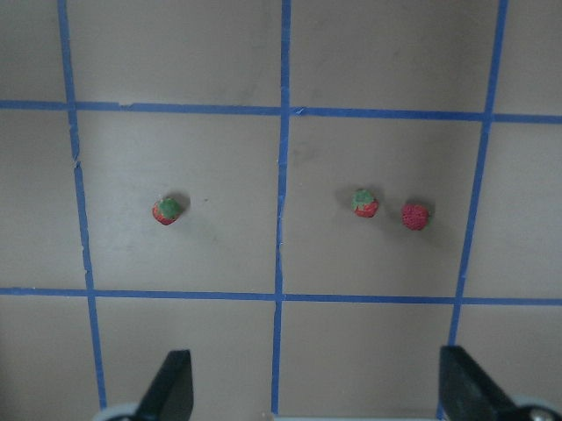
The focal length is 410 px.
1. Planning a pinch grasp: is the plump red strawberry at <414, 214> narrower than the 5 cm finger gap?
yes
